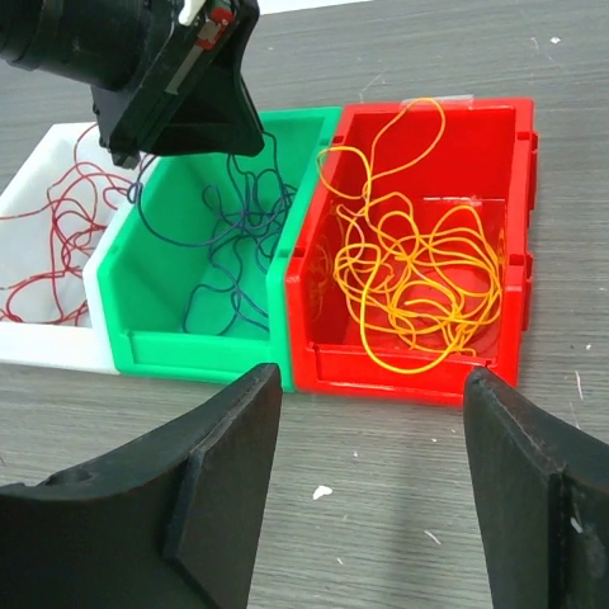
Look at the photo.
To line the green bin @ x=182, y=336 up with the gripper, the robot's other arm would have to move it in this image to the right.
On the horizontal axis of the image, the gripper is positioned relative to the white plastic bin @ x=6, y=248 on the right.
